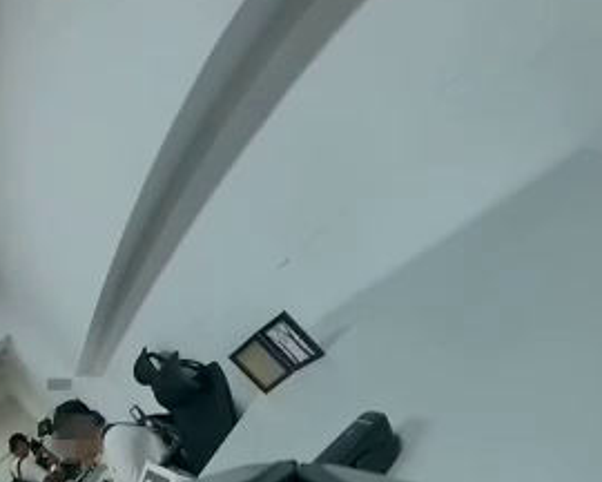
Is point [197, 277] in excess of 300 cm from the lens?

no

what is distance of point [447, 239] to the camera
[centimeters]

Approximately 77.7 cm.

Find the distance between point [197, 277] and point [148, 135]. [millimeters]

Just about 579 mm.

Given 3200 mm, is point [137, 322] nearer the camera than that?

yes

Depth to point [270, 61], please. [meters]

Depth: 0.831 m.

